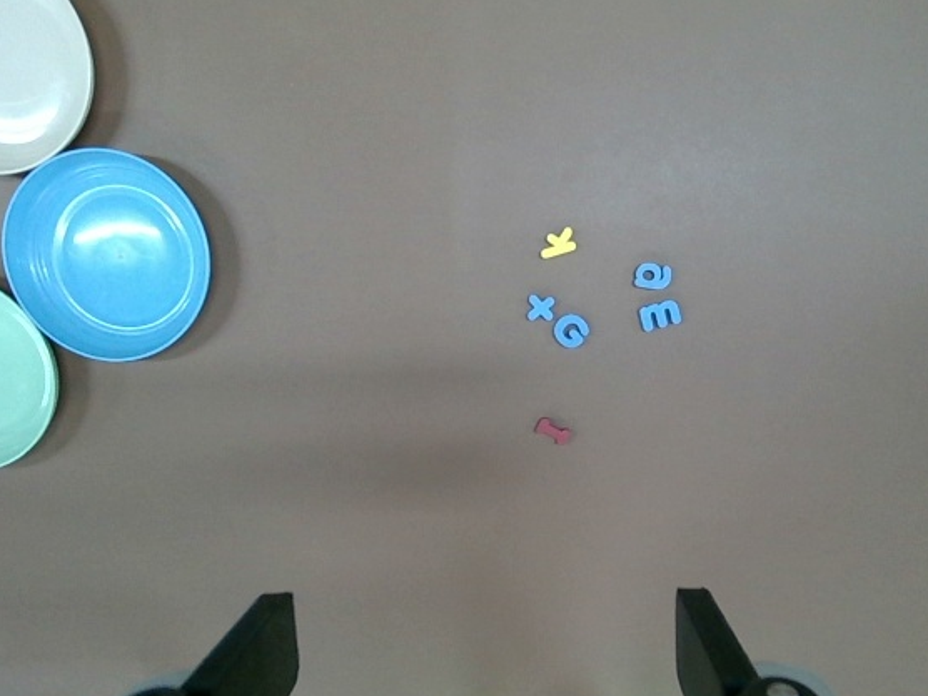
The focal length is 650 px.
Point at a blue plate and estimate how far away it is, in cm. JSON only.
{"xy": [102, 242], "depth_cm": 62.1}
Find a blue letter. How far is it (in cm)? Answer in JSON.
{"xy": [660, 314], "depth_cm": 61.9}
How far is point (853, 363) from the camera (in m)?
0.624
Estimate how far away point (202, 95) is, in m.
0.600
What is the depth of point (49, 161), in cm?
58.7
